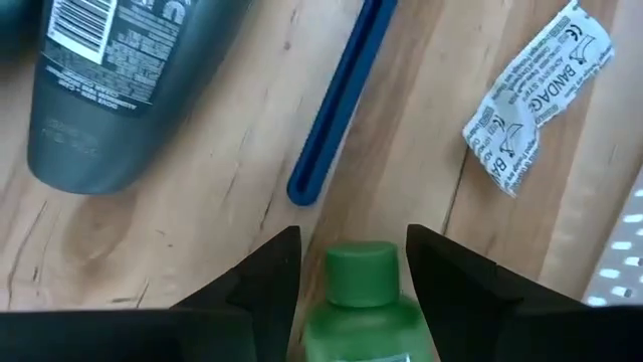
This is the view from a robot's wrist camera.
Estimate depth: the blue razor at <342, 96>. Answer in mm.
108 mm
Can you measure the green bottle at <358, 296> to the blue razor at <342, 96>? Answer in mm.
64 mm
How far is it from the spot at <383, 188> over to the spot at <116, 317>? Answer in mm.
92 mm
